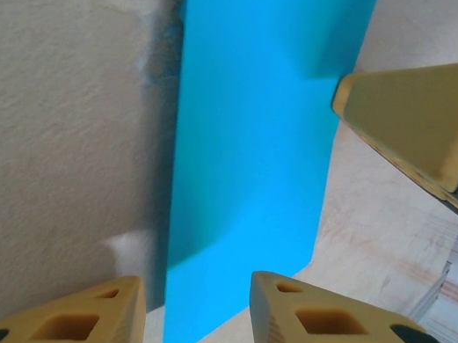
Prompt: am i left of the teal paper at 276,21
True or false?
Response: True

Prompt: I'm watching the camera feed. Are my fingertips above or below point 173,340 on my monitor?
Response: In the picture, the fingertips are above point 173,340.

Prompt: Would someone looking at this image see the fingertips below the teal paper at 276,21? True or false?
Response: True.

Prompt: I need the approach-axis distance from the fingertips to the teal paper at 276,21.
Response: 3.9 centimetres or so.

